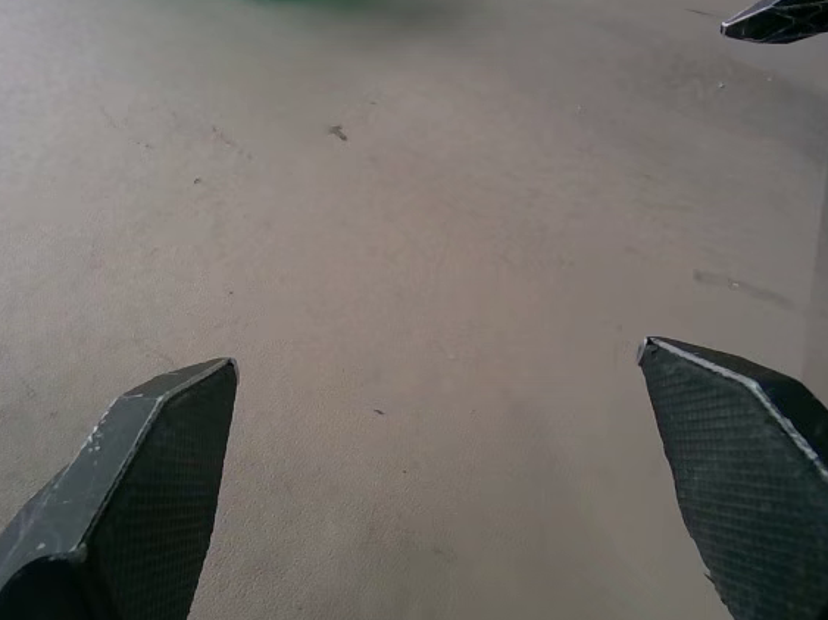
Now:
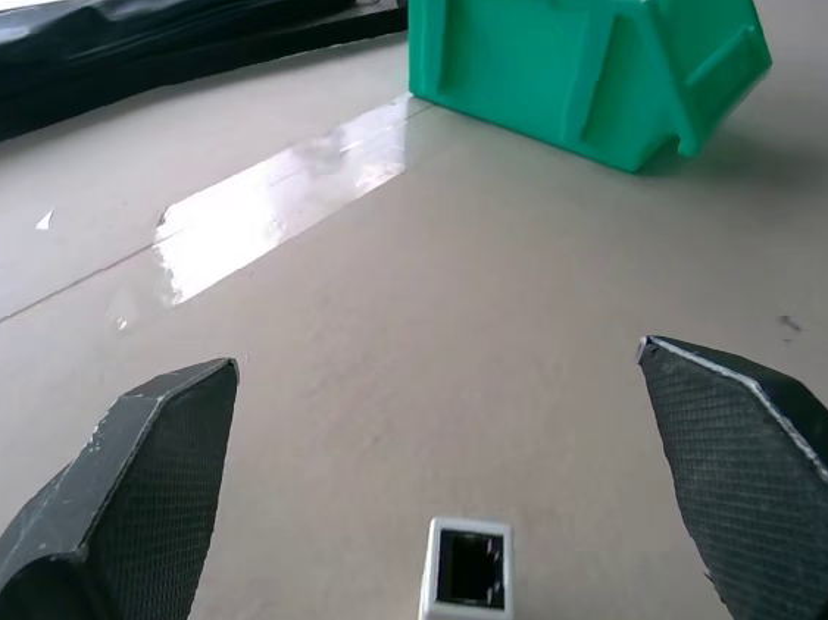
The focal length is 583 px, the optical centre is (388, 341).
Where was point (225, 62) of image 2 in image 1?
out of view
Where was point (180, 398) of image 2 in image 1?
on the gripper
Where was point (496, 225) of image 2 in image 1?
[48, 22]
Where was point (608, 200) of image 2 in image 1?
[206, 15]
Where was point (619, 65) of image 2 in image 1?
out of view
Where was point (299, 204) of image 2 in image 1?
out of view
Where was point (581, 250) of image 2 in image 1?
[140, 54]
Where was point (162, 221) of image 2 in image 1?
out of view
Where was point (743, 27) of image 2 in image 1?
out of view
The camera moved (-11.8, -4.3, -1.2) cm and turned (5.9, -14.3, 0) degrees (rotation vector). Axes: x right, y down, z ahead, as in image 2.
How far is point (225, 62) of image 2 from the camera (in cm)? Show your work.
Match in image 1: out of view, so can't triangulate
Depth by eye ≈ 38.7 cm
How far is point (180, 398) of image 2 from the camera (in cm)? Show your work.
Match in image 1: it moves with the camera, so can't triangulate
Depth by eye ≈ 7.8 cm
